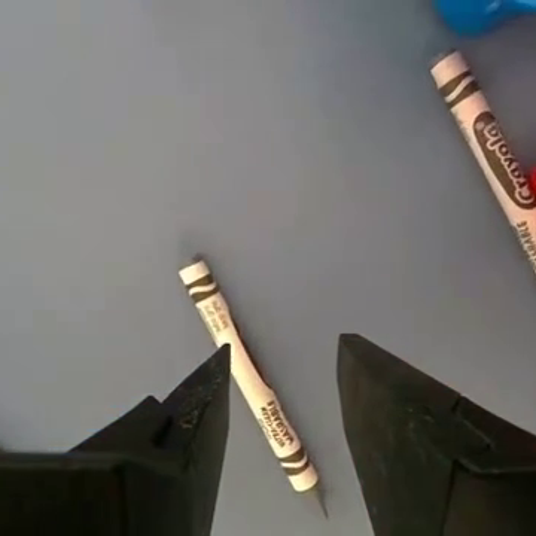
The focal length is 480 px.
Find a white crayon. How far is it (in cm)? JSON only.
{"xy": [201, 285], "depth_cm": 15.0}
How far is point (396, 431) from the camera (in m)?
0.073
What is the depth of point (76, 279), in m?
0.160
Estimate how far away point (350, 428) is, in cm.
9.3
